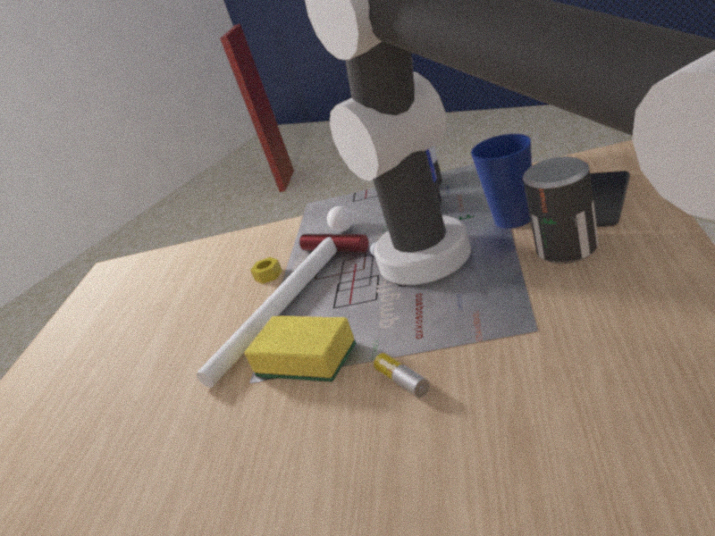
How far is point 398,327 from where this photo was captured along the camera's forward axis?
764 millimetres

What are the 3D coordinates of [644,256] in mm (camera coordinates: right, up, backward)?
(330, 13, -742)

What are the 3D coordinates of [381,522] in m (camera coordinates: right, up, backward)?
(0.020, -0.213, -0.541)

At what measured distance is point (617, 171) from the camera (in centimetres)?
91.2

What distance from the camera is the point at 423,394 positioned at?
652mm

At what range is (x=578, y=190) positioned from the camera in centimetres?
72.5

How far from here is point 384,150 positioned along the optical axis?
0.734 m

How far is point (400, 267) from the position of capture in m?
0.819

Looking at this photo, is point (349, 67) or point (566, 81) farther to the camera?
point (349, 67)

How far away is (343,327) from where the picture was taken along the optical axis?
28.93 inches

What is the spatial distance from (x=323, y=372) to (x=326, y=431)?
0.247 ft

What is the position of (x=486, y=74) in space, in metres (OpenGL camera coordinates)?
(0.108, 0.161, -0.538)

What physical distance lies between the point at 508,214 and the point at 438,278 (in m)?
0.139

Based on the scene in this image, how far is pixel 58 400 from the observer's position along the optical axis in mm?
846

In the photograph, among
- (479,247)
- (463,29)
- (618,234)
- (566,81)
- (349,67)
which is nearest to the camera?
(566,81)

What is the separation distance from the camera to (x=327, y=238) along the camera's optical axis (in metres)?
0.958

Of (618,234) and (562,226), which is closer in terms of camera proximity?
(562,226)

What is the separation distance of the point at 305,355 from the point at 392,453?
0.515 feet

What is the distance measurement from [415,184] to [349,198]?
35.0cm

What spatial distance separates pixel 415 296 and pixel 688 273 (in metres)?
0.307

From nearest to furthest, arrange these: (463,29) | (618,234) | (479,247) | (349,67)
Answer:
(463,29), (349,67), (618,234), (479,247)

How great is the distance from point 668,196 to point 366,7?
0.349 meters

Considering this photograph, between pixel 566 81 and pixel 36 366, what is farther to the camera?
pixel 36 366
